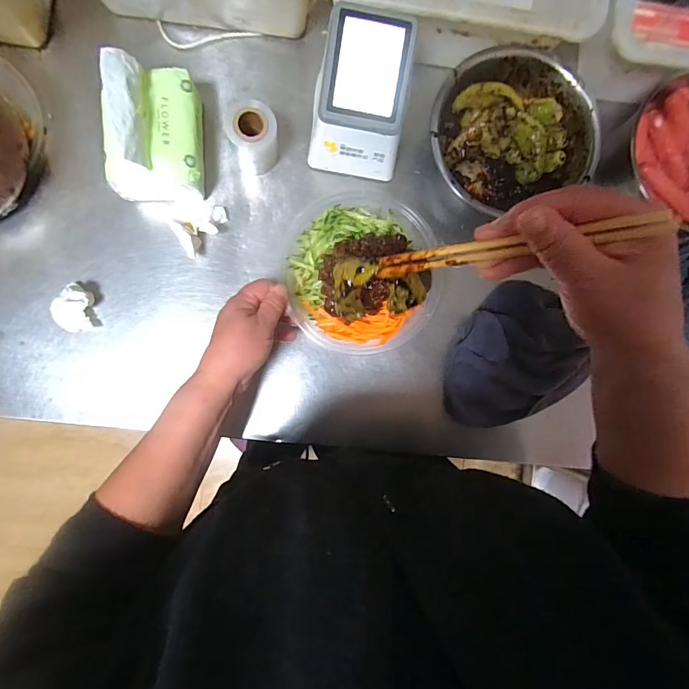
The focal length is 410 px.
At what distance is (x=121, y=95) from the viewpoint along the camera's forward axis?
37.9 cm

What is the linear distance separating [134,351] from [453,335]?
377 millimetres

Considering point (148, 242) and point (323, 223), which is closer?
point (323, 223)

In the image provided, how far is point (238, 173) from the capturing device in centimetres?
49.4

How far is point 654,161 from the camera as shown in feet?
1.580

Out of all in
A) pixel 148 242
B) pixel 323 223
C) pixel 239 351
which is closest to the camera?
pixel 239 351

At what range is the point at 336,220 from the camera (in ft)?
1.401

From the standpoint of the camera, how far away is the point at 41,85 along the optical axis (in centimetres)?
47.1

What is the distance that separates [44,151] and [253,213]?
23.7 cm

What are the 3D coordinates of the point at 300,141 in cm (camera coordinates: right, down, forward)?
(-5.2, -24.0, 49.6)

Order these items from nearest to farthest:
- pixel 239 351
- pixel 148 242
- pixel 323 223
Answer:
1. pixel 239 351
2. pixel 323 223
3. pixel 148 242

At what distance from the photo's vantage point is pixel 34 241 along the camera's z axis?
466 millimetres

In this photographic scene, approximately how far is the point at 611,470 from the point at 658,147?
39.6 cm

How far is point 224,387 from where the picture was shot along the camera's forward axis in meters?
0.353

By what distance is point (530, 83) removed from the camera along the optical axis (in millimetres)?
482

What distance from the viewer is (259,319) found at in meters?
0.371

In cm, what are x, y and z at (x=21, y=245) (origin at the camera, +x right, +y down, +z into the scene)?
(-36.2, -11.1, 46.6)

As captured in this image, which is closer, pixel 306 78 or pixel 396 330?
pixel 396 330

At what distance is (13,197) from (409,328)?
17.47 inches

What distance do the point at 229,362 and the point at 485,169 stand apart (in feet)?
1.265

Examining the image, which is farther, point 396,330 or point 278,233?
point 278,233

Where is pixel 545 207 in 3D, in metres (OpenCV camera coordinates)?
(0.108, -0.074, 0.225)

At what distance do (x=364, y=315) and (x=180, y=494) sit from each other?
0.781 ft
